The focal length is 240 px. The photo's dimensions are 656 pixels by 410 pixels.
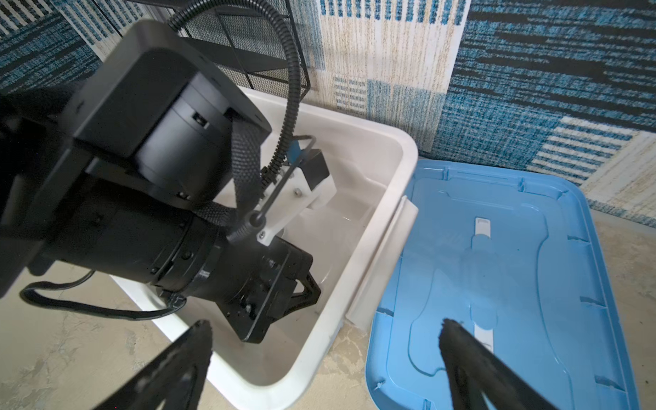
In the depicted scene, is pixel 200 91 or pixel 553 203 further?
pixel 553 203

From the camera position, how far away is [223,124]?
0.11 metres

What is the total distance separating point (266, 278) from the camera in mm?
171

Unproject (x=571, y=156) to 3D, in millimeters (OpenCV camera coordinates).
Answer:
(330, -63, 327)

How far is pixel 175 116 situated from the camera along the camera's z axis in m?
0.10

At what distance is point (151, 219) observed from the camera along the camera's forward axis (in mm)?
125

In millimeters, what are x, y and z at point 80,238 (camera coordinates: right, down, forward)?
(-112, 14, 107)

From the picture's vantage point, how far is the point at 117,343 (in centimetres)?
34.3

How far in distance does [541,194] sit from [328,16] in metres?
0.40

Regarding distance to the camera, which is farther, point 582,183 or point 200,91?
point 582,183

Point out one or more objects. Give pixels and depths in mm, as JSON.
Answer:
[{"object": "blue lid", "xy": [505, 285], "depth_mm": 300}]

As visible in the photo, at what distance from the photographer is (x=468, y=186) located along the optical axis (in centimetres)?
37.8

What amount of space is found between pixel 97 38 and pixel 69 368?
0.56 metres

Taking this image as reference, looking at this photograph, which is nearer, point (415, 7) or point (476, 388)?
point (476, 388)

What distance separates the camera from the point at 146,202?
123 mm

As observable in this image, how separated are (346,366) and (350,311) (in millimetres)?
175

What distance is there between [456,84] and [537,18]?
9.9 cm

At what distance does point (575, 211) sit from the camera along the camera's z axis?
0.33m
